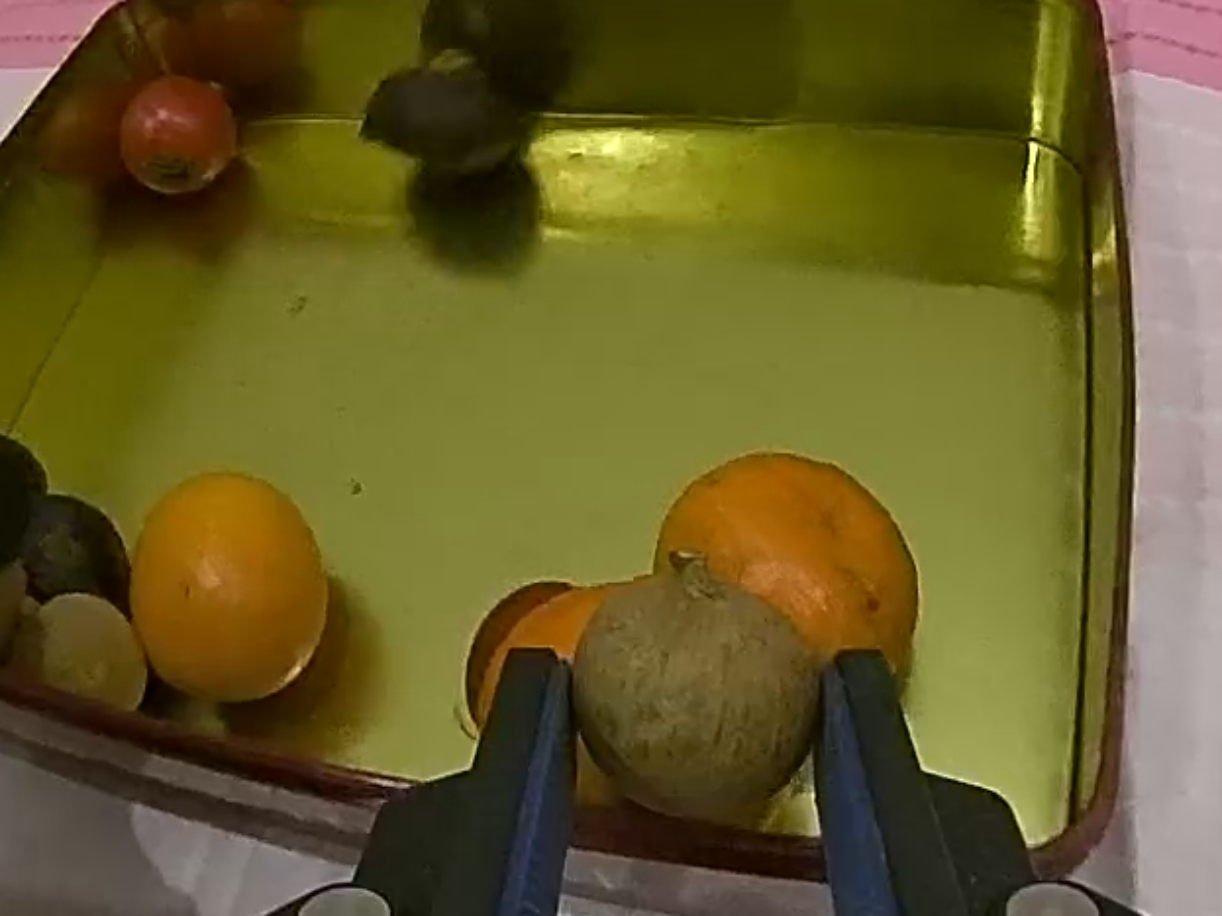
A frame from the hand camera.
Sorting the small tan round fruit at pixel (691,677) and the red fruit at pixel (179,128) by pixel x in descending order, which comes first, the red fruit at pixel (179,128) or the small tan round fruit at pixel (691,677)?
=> the small tan round fruit
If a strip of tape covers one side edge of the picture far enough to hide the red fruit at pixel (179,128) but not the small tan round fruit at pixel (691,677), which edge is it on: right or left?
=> left
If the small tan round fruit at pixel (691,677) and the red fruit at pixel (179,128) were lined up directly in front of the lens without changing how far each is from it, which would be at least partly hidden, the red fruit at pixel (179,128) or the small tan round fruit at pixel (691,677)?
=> the red fruit
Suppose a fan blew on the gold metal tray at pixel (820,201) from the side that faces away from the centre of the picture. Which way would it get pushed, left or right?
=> left
